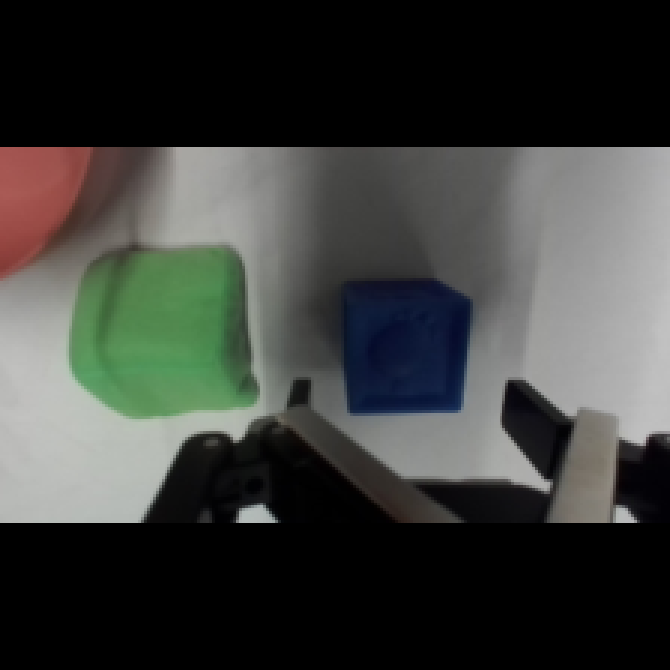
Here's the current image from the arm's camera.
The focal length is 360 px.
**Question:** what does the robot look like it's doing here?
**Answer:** It looks like the open gripper is lining up to pick up a block.

**Question:** Which one is more in the foreground, the pink bowl at column 37, row 201 or the blue cube at column 405, row 345? Answer in JSON.
**Answer:** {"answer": "blue cube"}

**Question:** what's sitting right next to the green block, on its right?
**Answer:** the blue cube

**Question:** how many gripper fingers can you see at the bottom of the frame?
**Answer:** Two gripper fingers are visible.

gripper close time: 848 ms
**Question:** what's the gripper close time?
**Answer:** The gripper close time is 848 ms.

